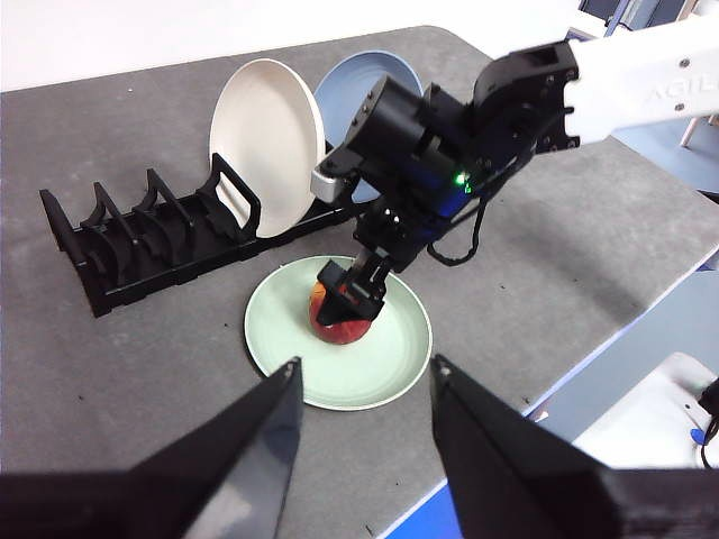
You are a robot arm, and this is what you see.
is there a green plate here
yes
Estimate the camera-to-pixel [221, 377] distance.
Depth: 0.503 m.
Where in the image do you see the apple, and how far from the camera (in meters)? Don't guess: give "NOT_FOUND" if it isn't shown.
[338, 326], 0.507 m
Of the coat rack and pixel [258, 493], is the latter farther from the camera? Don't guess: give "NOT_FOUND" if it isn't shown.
NOT_FOUND
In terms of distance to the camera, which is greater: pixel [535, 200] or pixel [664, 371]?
Pixel [535, 200], it's more distant.
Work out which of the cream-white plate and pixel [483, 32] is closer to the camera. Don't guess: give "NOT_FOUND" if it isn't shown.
The cream-white plate, I think.
